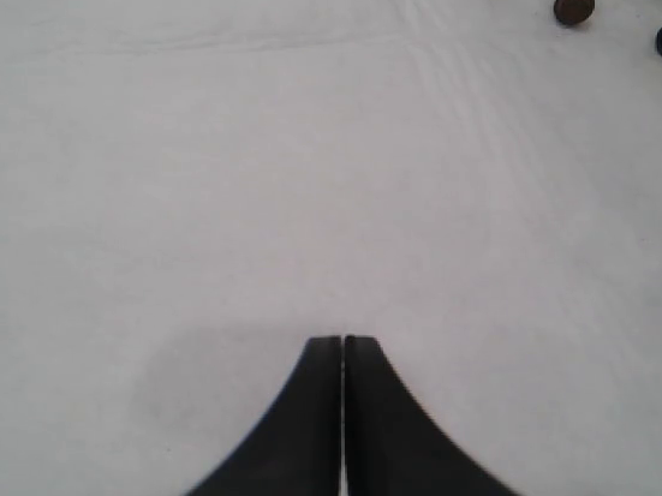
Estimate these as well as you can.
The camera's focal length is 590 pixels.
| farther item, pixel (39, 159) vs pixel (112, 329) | pixel (39, 159) |
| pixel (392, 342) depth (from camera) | 22.1 centimetres |
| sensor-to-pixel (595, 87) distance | 30.9 centimetres |
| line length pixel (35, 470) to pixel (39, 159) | 12.8 centimetres |
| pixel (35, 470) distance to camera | 18.9 centimetres |
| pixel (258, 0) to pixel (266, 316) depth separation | 9.9 centimetres |
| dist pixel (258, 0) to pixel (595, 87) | 18.6 centimetres |
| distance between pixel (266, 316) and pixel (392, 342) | 4.8 centimetres |
